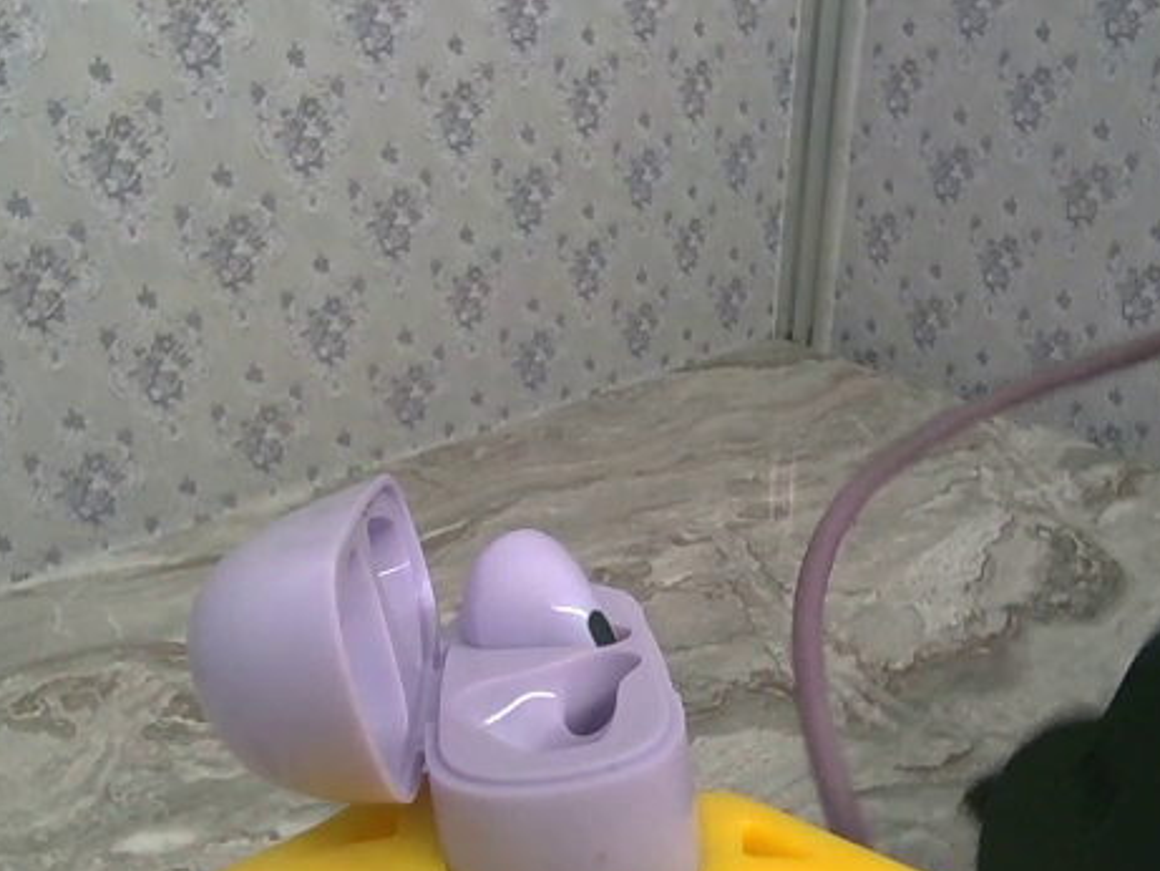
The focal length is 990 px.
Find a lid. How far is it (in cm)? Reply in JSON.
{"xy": [313, 638], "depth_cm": 6.7}
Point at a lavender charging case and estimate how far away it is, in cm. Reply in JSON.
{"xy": [335, 688], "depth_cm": 6.7}
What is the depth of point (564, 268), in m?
0.795
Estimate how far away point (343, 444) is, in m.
0.723
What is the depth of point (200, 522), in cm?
67.2
